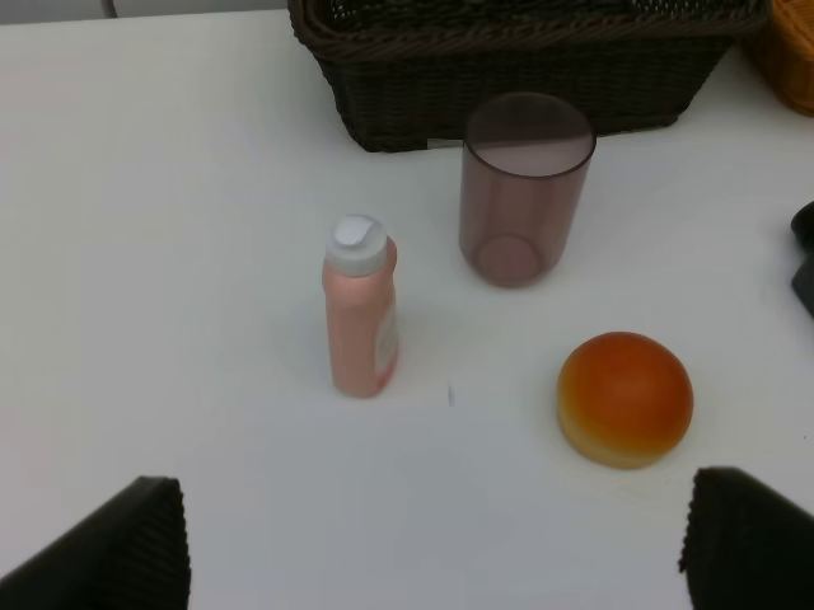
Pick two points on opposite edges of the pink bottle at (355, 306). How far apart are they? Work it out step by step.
Physical size ~ 3.5 cm
Edge pixels: (325, 307), (395, 305)
Size in the image = sqrt((395 - 325)**2 + (307 - 305)**2) = 70 px
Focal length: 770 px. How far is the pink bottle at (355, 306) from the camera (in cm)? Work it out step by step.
Depth = focal length * physical size / size in the image = 770 * 3.5 / 70 = 38.5 cm
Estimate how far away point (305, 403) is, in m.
0.416
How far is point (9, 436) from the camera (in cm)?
39.8
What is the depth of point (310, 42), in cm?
44.8
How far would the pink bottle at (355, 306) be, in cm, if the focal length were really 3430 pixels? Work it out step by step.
Depth = focal length * physical size / size in the image = 3430 * 3.5 / 70 = 171.5 cm
